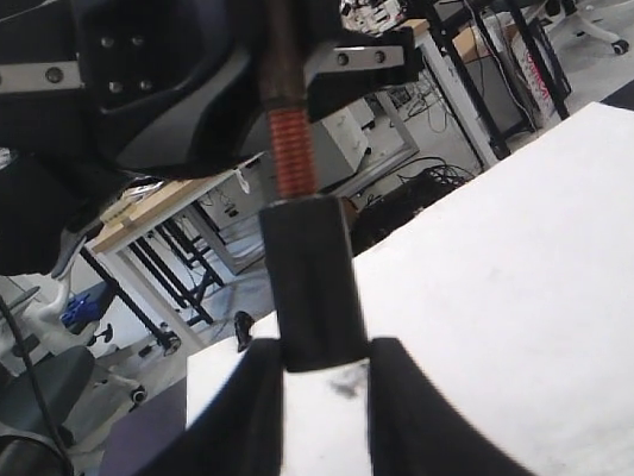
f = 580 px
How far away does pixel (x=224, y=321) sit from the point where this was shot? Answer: 2634 millimeters
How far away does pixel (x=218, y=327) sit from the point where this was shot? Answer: 2617 millimeters
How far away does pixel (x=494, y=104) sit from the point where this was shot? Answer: 2361 millimeters
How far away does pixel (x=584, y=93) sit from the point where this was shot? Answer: 2362 millimeters
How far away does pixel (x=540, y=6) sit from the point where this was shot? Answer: 2528 millimeters
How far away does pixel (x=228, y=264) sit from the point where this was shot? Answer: 3098 millimeters
